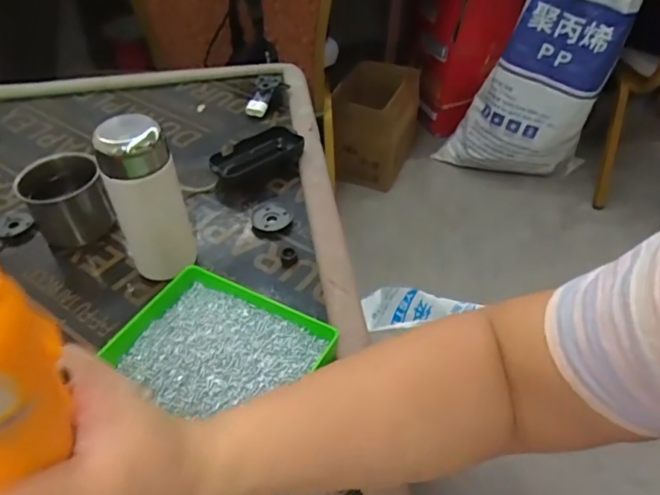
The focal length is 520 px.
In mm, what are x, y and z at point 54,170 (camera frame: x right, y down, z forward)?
(-268, -75, 510)

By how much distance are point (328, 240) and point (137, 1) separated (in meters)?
0.799

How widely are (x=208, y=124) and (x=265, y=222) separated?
0.227 meters

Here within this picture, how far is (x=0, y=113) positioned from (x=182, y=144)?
28.3 cm

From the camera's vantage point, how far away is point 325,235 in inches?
20.91

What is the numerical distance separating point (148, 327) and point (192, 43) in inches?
35.24

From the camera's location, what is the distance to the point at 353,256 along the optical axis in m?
1.741

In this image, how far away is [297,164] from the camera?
0.617 metres

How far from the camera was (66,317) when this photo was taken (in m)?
0.460

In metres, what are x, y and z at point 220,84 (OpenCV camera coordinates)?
(-0.158, -0.235, 0.756)

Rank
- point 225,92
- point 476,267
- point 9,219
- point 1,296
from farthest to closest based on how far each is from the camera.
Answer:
point 476,267, point 225,92, point 9,219, point 1,296

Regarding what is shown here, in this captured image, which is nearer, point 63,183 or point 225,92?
point 63,183

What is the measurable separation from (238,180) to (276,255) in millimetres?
117

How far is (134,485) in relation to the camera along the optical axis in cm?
17.9

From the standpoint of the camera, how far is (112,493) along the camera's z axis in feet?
0.566

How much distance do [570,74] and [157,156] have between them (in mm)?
1635

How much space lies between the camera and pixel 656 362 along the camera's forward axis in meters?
0.231

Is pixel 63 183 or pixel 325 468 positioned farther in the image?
pixel 63 183

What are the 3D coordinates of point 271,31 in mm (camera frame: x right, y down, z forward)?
(-132, -485, 1179)

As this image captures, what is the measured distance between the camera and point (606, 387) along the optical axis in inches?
9.80

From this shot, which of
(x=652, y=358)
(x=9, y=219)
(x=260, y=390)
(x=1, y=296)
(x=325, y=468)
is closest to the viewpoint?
(x=1, y=296)

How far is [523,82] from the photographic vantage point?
69.85 inches

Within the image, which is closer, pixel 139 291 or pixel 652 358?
pixel 652 358
